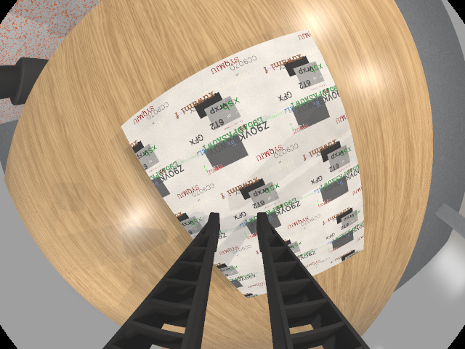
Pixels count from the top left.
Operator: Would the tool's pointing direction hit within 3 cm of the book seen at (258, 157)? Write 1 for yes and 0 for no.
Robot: 0
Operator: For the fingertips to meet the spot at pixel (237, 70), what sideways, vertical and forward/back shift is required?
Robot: left by 0.1 cm / up by 10.7 cm / forward by 0.6 cm
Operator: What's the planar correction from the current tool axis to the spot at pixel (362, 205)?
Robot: right by 12.3 cm / up by 0.2 cm
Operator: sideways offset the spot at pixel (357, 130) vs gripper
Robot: right by 12.3 cm
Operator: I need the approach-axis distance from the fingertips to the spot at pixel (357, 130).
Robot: 4.1 cm
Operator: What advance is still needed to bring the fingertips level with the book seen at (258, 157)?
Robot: 0.9 cm
